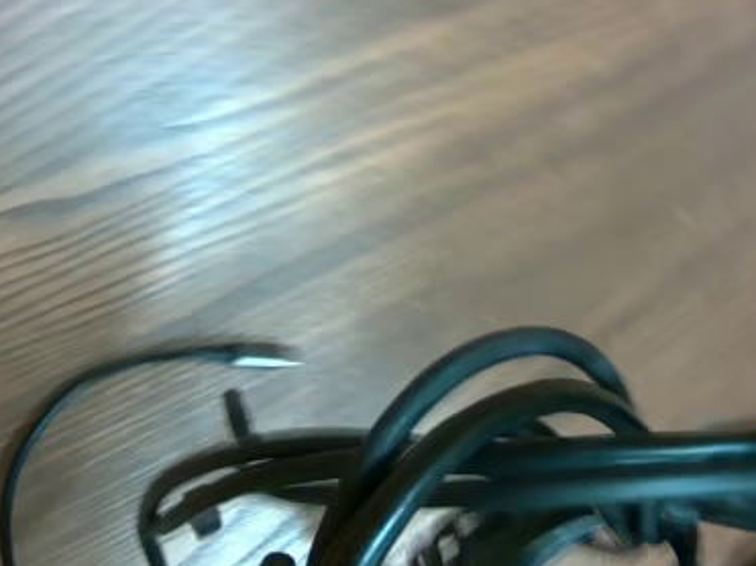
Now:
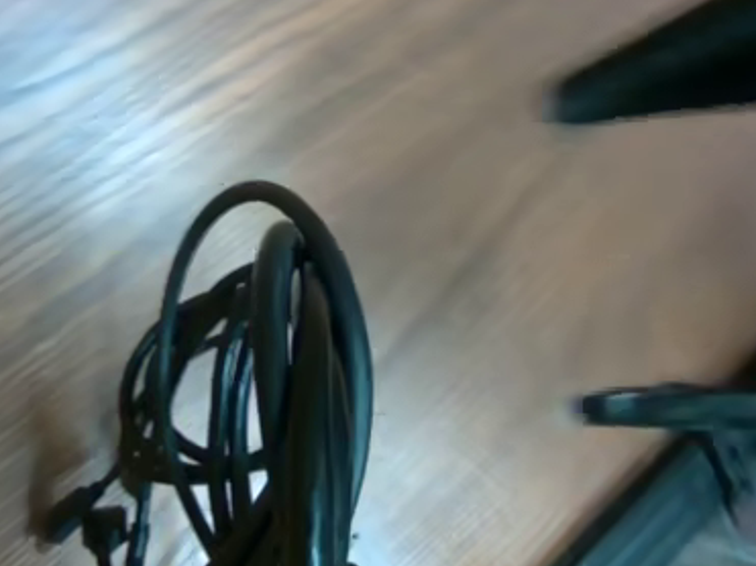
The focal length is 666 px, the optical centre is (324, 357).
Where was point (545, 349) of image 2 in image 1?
hidden
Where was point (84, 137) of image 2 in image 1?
[221, 180]
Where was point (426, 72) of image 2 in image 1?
[559, 176]
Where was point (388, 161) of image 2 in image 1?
[502, 255]
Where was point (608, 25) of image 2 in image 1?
[753, 161]
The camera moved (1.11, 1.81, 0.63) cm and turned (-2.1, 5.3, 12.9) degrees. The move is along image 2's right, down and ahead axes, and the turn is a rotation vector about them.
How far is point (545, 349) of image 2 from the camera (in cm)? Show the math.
Same point in image 1: hidden, so can't triangulate
Estimated depth ≈ 37.2 cm
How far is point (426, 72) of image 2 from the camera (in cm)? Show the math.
Same point in image 1: (559, 176)
Lens distortion: small
Corrected for the turn = (559, 176) rotated by (2.1, -5.3, -12.9) degrees = (447, 114)
Parallax in y = 114 - 72 = 42 px
Pixels from centre = 114 - 357 = -243 px
Depth = (focal length · move down - pixels from centre · move ahead) / parallax = (666 · 1.81 - (-243) · 0.63) / 42 = (1205.46 - (-153.09)) / 42 = 1358.55 / 42 = 32.3 cm
